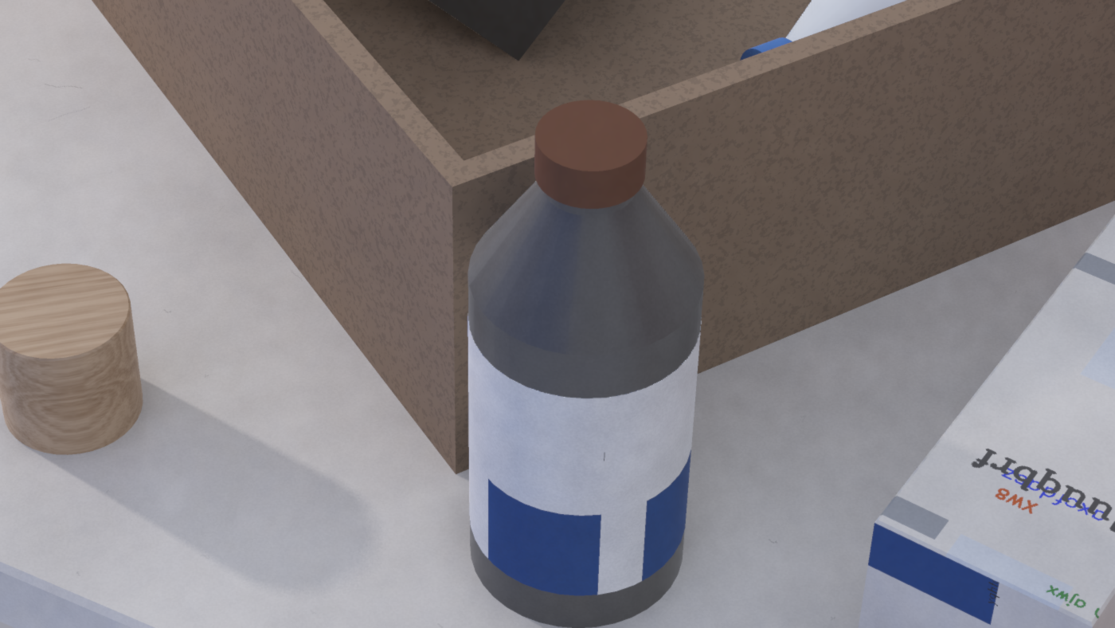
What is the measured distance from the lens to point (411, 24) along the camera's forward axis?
98.6 centimetres

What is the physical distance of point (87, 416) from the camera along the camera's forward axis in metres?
0.81

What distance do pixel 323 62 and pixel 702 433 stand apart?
0.17 meters

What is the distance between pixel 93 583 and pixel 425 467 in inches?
4.38

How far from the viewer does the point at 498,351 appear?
709mm

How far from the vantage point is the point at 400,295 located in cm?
80.6

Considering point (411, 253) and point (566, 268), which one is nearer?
point (566, 268)

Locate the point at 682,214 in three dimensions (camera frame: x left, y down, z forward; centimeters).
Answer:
(-3.9, -3.1, 79.9)

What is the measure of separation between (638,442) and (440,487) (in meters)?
0.11

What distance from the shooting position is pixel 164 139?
937 millimetres

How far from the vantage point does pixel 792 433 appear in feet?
2.74

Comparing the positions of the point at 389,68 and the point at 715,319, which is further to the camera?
the point at 389,68

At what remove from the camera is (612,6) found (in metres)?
1.00

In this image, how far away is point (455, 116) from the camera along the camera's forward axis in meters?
0.94

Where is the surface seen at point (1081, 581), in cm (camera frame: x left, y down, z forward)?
(-14.1, 7.2, 69.2)

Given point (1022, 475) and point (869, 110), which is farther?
point (869, 110)
